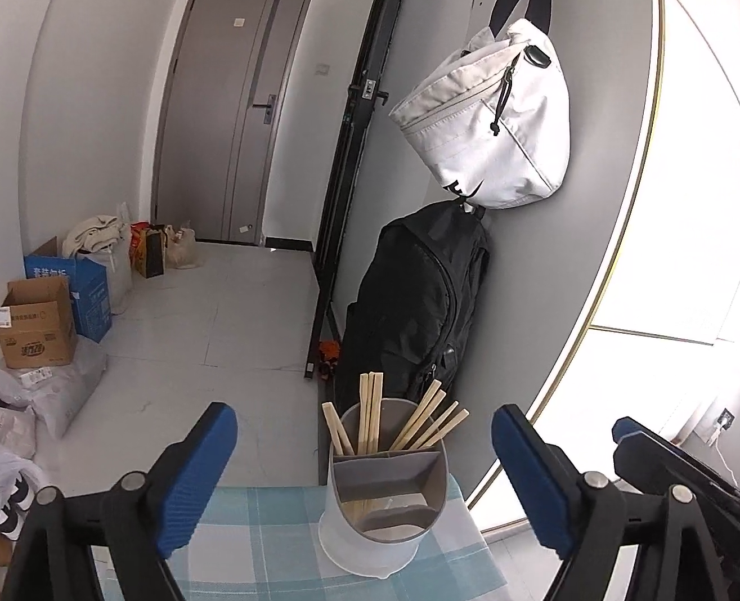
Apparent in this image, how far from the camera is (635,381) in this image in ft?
1.626

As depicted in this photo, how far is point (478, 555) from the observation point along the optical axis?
1.041 ft

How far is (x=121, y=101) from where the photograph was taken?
126.5 centimetres

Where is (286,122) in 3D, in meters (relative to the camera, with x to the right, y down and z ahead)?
(-0.546, -1.183, 2.039)

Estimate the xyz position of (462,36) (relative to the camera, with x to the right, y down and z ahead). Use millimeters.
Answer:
(222, -627, 625)

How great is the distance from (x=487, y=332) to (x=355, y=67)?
1.984 meters

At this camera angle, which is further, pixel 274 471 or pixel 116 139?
pixel 116 139

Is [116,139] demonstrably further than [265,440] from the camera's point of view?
Yes

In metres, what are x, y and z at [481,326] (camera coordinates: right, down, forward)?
(0.181, 0.041, 0.541)

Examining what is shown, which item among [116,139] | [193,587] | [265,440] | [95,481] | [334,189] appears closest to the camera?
[193,587]

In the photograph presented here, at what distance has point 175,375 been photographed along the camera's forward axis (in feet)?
3.360

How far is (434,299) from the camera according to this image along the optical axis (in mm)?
468

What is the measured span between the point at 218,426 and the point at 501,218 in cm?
51.0

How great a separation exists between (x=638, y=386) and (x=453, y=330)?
42.8 centimetres

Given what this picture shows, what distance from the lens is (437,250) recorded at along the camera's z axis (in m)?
0.489

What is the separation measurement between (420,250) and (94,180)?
5.544ft

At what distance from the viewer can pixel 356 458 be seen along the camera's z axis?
27.6cm

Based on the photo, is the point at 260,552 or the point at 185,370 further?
the point at 185,370

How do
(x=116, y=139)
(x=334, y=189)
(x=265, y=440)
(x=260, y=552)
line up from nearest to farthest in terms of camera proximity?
(x=260, y=552)
(x=265, y=440)
(x=116, y=139)
(x=334, y=189)

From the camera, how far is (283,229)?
7.825ft

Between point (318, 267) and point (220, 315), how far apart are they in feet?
2.685

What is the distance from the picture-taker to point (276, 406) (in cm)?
103.2

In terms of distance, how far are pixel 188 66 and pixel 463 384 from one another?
2.451m
